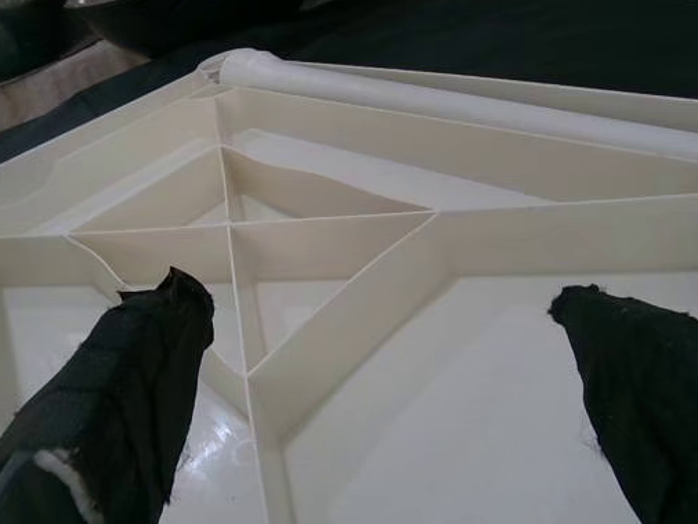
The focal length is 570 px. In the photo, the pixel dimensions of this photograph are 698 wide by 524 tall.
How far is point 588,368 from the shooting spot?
9.3 centimetres

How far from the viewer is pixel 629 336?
0.264ft

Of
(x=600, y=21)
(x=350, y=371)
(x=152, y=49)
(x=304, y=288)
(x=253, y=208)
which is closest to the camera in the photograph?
(x=350, y=371)

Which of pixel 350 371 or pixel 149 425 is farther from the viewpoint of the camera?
pixel 350 371

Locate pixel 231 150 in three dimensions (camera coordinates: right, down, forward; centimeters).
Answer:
(-7.1, -6.7, 33.7)

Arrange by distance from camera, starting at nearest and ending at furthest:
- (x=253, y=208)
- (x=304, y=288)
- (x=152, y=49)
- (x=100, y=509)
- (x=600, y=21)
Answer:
(x=100, y=509)
(x=304, y=288)
(x=253, y=208)
(x=600, y=21)
(x=152, y=49)

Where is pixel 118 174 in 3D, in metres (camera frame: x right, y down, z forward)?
(-0.157, -0.059, 0.379)

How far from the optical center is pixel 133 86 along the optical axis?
0.608m

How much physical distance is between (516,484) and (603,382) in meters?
0.073

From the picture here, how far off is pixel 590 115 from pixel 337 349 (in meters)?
0.165

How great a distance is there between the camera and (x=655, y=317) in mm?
79

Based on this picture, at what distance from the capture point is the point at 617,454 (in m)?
0.084

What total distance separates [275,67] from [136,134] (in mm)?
114

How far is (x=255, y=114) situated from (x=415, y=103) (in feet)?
0.480

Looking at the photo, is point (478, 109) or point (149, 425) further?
point (478, 109)

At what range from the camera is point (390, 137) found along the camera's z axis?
321 millimetres

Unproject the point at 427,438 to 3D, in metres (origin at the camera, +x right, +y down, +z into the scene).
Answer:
(0.023, 0.052, 0.168)

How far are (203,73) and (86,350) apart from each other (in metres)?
0.435

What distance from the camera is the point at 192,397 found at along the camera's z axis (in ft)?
0.307

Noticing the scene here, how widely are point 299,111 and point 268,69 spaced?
65 millimetres

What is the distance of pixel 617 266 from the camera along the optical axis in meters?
0.206

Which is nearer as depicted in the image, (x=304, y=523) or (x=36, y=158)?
(x=304, y=523)

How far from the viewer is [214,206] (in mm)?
339
